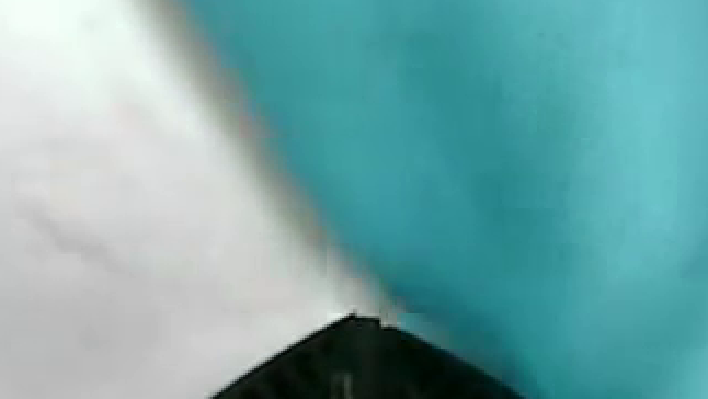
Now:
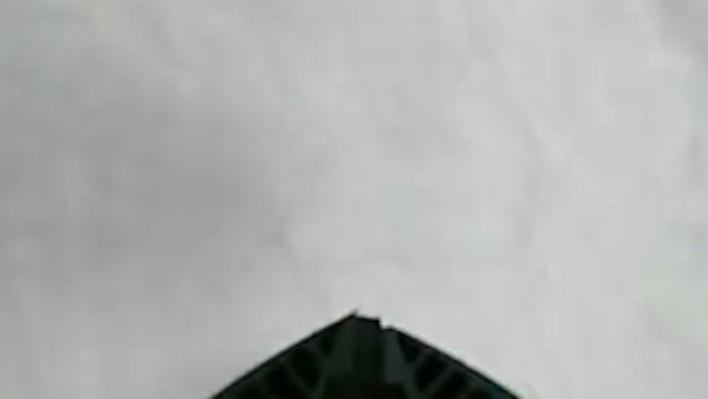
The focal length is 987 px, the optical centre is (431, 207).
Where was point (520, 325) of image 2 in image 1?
out of view
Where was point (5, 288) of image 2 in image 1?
out of view
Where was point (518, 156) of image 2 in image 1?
out of view
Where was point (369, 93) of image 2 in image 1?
out of view
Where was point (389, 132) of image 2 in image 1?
out of view
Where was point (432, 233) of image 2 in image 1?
out of view
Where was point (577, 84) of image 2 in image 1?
[9, 316]
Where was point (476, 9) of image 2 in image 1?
out of view
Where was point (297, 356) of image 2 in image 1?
on the gripper
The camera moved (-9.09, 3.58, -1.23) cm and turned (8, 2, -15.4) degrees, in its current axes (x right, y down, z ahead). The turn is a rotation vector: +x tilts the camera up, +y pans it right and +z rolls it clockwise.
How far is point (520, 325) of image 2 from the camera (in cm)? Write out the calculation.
Match in image 1: out of view, so can't triangulate
Depth by eye ≈ 15.6 cm
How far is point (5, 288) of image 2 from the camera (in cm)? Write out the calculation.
Match in image 1: out of view, so can't triangulate
Depth by eye ≈ 16.0 cm
